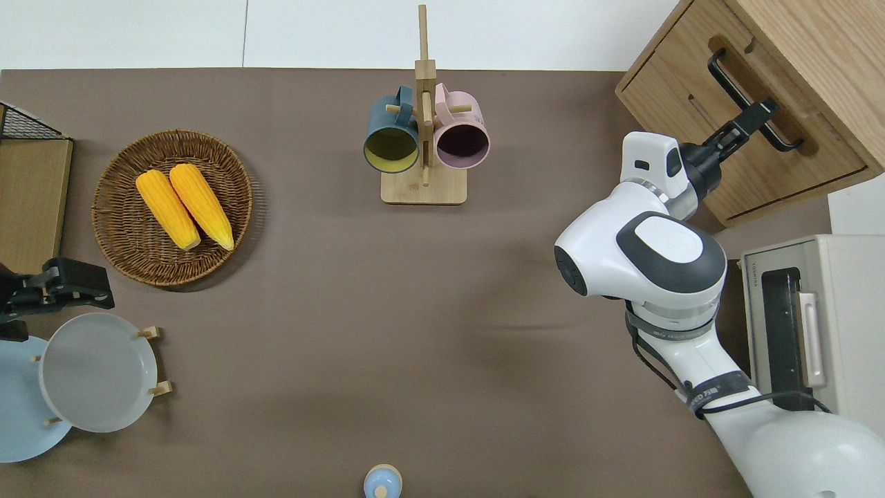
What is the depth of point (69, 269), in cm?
43.9
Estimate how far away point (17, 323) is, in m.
0.504
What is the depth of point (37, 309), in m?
0.442
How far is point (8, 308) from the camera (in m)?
0.426
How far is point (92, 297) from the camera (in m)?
0.480
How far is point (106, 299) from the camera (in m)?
0.503
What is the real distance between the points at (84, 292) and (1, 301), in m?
0.065
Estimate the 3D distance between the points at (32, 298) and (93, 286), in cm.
4.6
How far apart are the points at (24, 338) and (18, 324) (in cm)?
1.6
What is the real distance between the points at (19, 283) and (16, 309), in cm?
2.9
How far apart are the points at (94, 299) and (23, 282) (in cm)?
6.5
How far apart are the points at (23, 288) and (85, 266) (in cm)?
5.1
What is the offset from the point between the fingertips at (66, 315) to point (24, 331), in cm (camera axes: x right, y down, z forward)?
-3.8, 1.6, -0.8
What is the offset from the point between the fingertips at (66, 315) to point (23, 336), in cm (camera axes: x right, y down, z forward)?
-3.6, 2.0, -1.2
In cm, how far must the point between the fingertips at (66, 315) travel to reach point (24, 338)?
4.3
